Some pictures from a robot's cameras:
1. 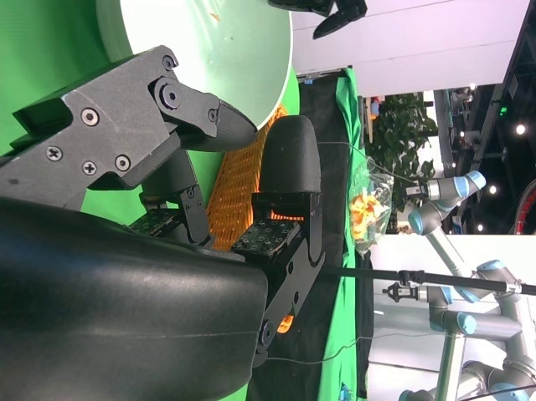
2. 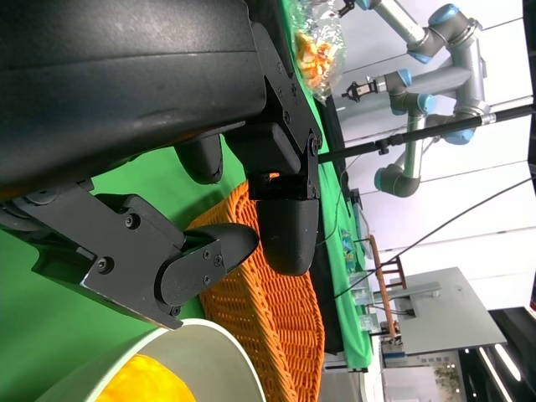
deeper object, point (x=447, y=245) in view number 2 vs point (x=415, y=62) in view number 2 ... point (x=447, y=245) in view number 2
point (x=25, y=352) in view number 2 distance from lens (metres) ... 0.19
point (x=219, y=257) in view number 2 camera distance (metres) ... 0.13
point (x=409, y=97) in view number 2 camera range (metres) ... 1.31
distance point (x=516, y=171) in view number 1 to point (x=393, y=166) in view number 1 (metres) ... 2.25
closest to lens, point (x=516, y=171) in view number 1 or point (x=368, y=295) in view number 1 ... point (x=368, y=295) in view number 1
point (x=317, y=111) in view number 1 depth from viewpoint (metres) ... 1.19
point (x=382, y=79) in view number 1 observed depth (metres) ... 2.70
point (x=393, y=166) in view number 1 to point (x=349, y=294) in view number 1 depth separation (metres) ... 3.26
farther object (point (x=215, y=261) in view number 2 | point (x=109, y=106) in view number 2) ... point (x=215, y=261) in view number 2
